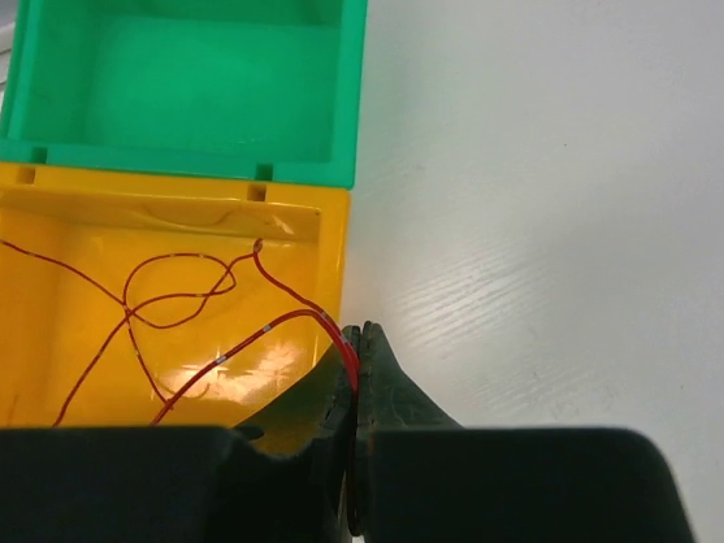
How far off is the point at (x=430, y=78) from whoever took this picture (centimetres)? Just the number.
28.6

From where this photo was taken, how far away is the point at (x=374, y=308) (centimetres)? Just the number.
26.9

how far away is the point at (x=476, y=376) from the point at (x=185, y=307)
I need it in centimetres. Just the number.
15.4

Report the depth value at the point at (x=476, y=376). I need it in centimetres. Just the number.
26.3

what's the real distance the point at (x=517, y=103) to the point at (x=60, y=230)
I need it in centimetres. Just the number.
25.1

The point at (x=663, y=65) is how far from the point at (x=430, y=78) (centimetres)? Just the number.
13.4

